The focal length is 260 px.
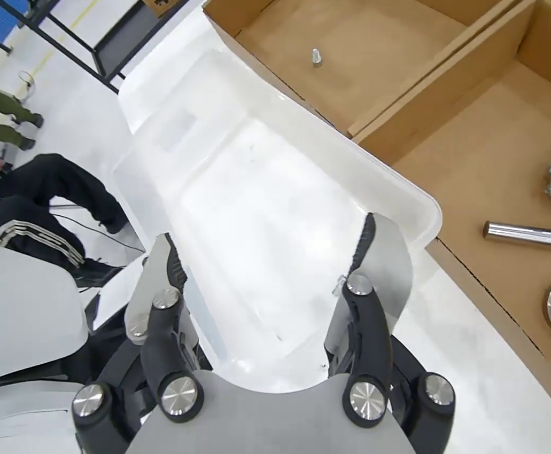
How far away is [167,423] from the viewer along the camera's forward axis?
0.056 meters

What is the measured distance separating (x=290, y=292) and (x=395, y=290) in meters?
0.203

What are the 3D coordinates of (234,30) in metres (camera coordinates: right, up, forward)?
(-0.068, 0.313, 0.393)

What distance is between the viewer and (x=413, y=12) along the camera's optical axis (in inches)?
11.53

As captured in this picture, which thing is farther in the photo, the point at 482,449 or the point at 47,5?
the point at 47,5

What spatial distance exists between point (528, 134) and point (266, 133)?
0.287 meters

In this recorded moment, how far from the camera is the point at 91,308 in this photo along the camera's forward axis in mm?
894

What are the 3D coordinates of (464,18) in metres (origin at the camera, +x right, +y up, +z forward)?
(0.211, 0.234, 0.255)

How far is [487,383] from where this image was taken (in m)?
0.198

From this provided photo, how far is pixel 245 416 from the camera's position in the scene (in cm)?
5.7

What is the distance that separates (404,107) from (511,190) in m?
0.128

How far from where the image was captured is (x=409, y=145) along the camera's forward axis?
0.262 metres

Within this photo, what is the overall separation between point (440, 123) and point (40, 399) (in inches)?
23.08

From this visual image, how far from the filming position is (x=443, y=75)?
0.207 meters

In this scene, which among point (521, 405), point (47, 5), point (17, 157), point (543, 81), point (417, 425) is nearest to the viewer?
point (417, 425)

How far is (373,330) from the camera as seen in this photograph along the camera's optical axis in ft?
0.252

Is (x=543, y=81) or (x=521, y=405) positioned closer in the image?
(x=521, y=405)

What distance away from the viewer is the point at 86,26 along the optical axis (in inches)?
87.56

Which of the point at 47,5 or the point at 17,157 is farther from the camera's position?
the point at 17,157

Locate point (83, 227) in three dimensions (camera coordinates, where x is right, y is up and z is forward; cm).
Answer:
(-113.9, -0.6, 151.8)

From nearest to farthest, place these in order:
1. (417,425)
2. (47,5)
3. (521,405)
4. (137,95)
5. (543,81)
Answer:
(417,425) < (521,405) < (543,81) < (137,95) < (47,5)

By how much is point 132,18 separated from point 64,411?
1616mm

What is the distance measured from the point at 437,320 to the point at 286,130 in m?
0.271
